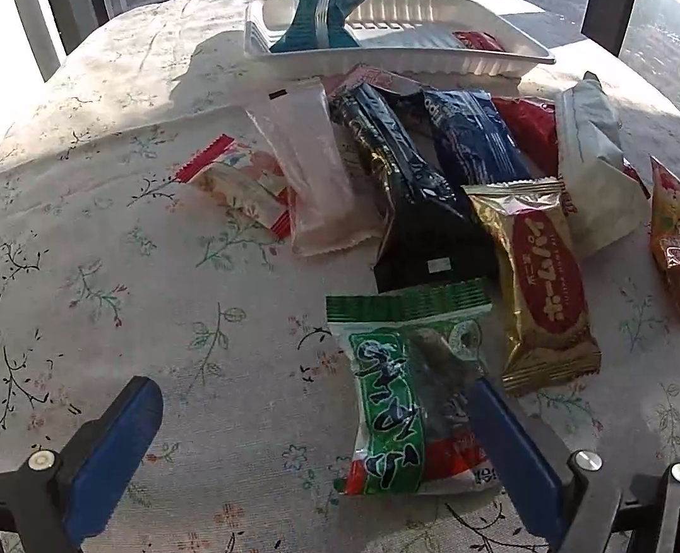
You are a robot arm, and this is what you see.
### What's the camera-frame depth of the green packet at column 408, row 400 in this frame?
11.5cm

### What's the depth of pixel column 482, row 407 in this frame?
10.0cm

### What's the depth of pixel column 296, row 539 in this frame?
10.6cm

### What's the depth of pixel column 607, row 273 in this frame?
17.2cm

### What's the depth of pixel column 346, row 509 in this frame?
11.3cm

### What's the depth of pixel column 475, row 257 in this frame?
15.6cm

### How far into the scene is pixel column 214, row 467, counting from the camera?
12.0cm

